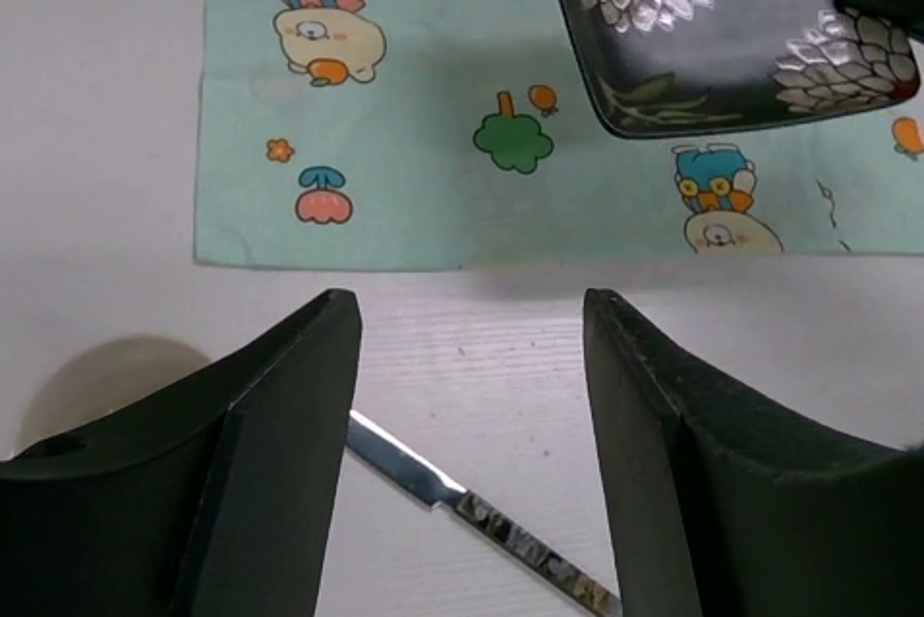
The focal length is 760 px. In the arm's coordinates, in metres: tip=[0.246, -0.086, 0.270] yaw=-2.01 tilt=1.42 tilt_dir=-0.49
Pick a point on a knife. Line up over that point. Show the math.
Knife: at (488, 525)
Spot straight below the gripper: (344, 512)
Error right in the picture: about 0.072 m
Error up in the picture: about -0.004 m
Picture right, in the arm's axes = (cos(yaw), sin(yaw)) = (cos(-2.01), sin(-2.01)) = (-0.425, -0.905)
Picture up, in the arm's axes = (-sin(yaw), cos(yaw)) = (0.905, -0.425)
Move = error right * picture right + error up * picture up = 0.072 * (-0.425, -0.905) + (-0.004) * (0.905, -0.425) = (-0.034, -0.063) m
Goal = tip + move = (0.246, -0.086) + (-0.034, -0.063) = (0.212, -0.149) m
Distance to move = sqrt((-0.034)^2 + (-0.063)^2) = 0.072 m
Lined up before the move (within 0.02 m)? 0.072 >= 0.02, so no
